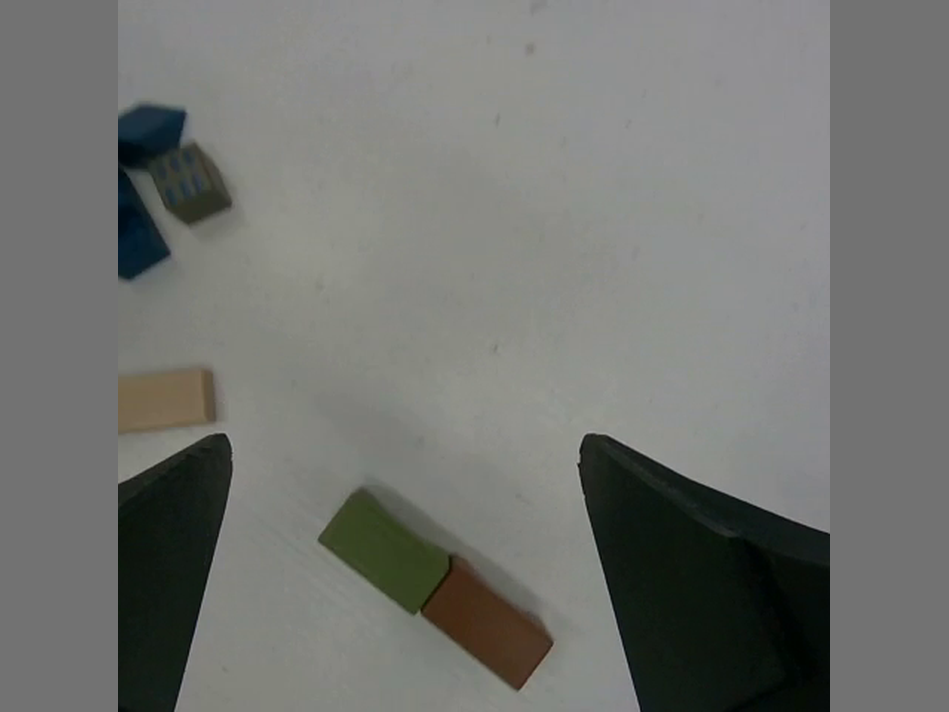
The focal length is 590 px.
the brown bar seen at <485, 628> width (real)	30 mm.
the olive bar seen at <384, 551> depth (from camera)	275 mm.
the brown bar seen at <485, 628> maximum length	58 mm.
